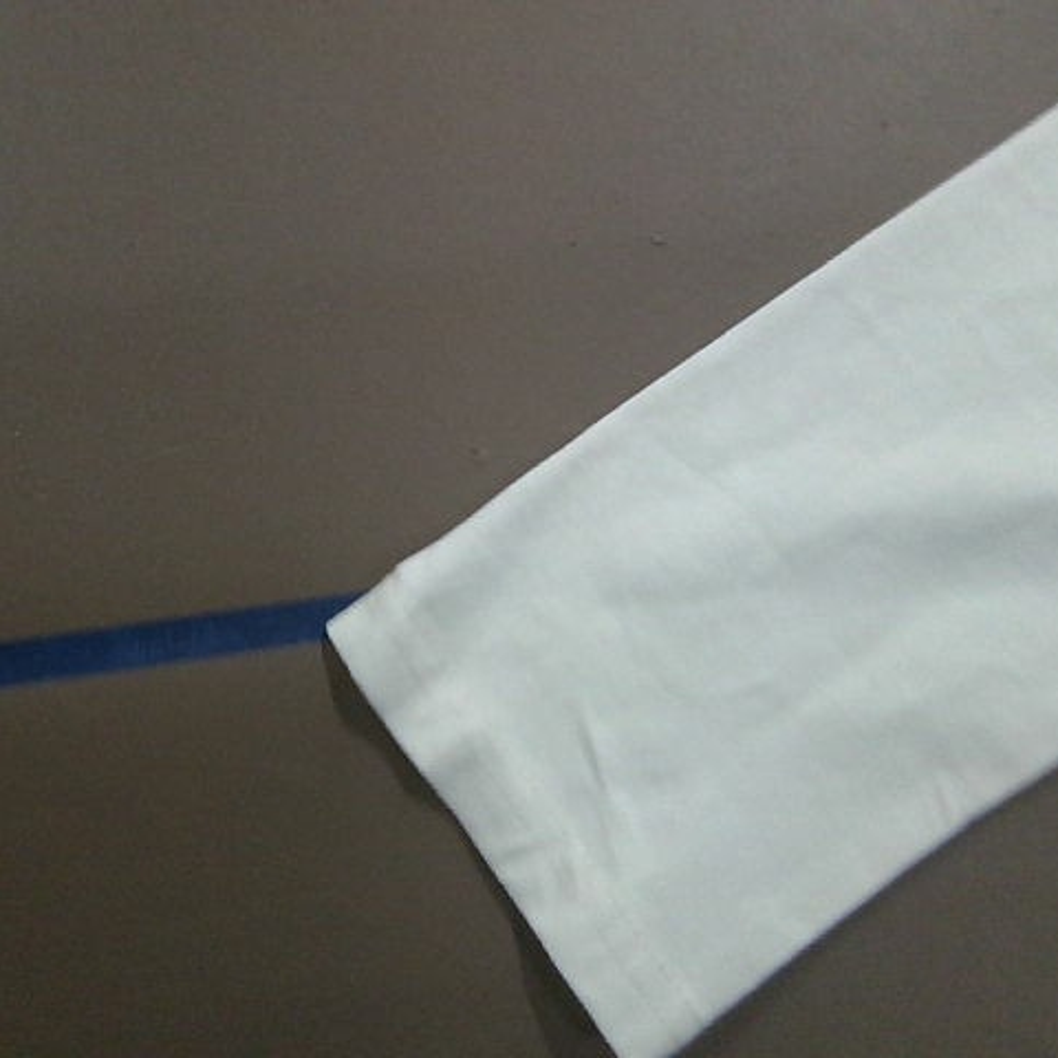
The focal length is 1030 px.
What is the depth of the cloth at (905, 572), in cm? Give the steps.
Physical size ~ 11.5 cm
Edges: (732, 331), (1046, 768)
Size in the image = sqrt((1046 - 732)**2 + (768 - 331)**2) = 538 px
Depth = focal length * physical size / size in the image = 1030 * 11.5 / 538 = 22.0 cm
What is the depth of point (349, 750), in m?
0.213
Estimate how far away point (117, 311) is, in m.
0.221
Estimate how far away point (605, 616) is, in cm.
21.5
